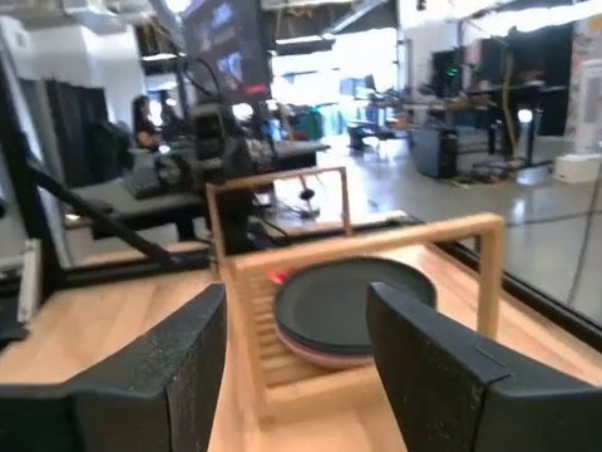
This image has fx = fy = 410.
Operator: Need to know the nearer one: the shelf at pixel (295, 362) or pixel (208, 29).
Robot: The shelf at pixel (295, 362)
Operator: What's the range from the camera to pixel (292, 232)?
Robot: 0.86 m
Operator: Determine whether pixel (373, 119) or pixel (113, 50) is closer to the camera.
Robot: Pixel (113, 50)
